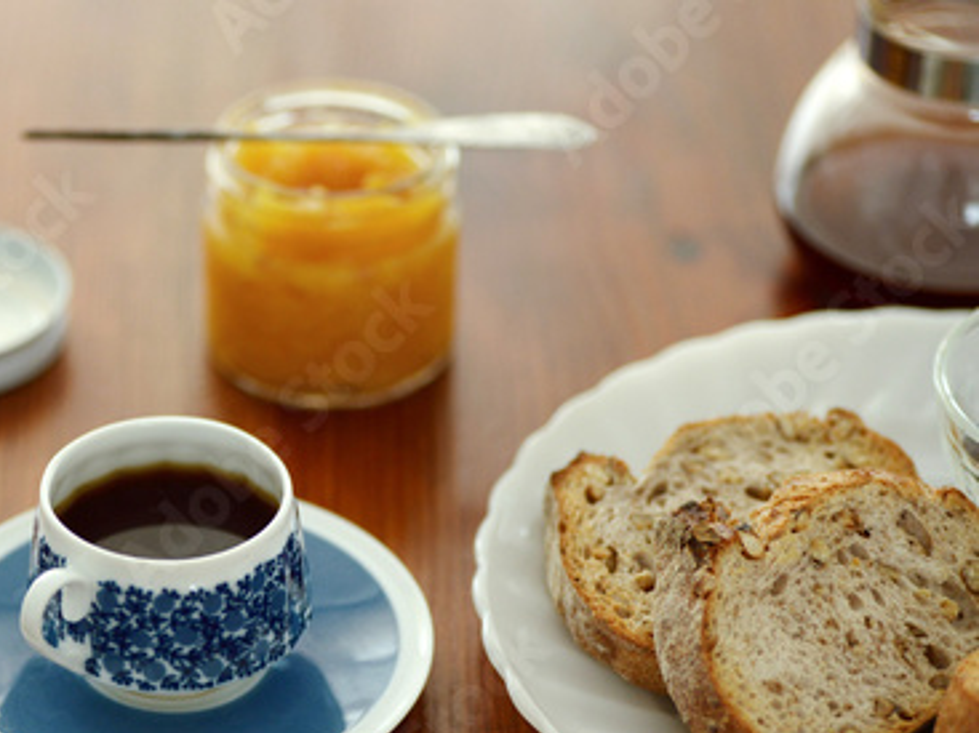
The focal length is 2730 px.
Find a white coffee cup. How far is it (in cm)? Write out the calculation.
Position in the image: (164, 595)
Edges: (150, 417), (180, 710)
Span in the image = √((180 - 150)² + (710 - 417)²) = 295 px
Actual span ≈ 7.9 cm
Depth = focal length · actual span / span in the image = 2730 · 7.9 / 295 = 73.1 cm
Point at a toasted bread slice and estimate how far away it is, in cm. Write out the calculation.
Position in the image: (670, 481)
Edges: (553, 595), (846, 411)
Span in the image = √((846 - 553)² + (595 - 411)²) = 346 px
Actual span ≈ 10.2 cm
Depth = focal length · actual span / span in the image = 2730 · 10.2 / 346 = 80.5 cm
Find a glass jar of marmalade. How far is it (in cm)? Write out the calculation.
Position in the image: (329, 251)
Edges: (324, 83), (334, 406)
Span in the image = √((334 - 324)² + (406 - 83)²) = 323 px
Actual span ≈ 10.5 cm
Depth = focal length · actual span / span in the image = 2730 · 10.5 / 323 = 88.7 cm
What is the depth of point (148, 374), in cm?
92.0
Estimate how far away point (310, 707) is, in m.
0.75
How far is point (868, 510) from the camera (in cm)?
76.0
